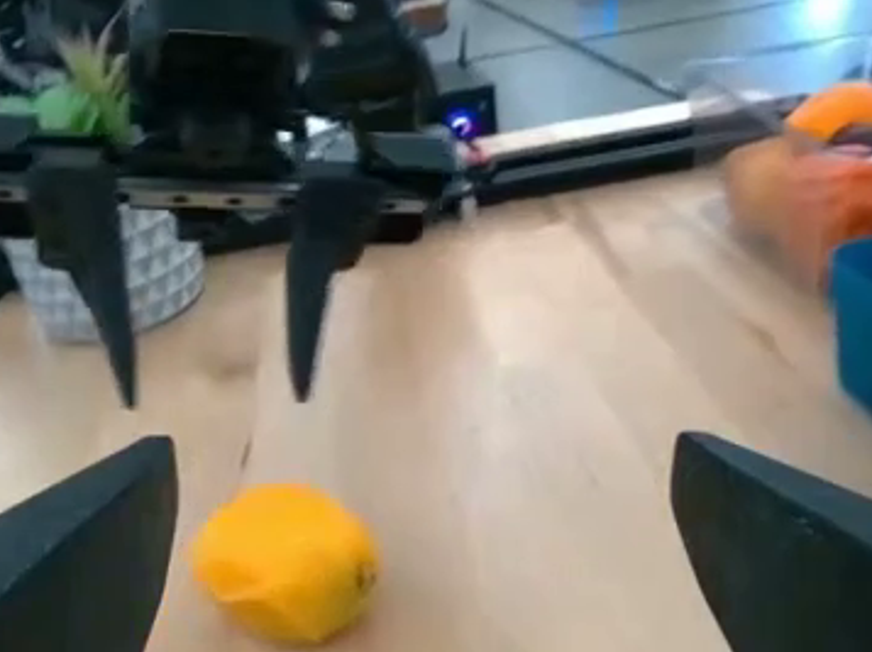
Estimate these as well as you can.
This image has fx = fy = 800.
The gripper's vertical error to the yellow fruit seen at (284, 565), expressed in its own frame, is 0.124 m down.
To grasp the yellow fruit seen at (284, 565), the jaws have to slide left.
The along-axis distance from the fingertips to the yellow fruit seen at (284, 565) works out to 0.142 m.
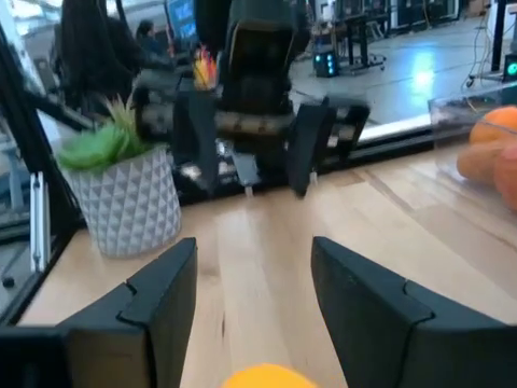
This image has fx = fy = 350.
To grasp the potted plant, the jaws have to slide left.
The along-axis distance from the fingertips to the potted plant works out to 0.307 m.
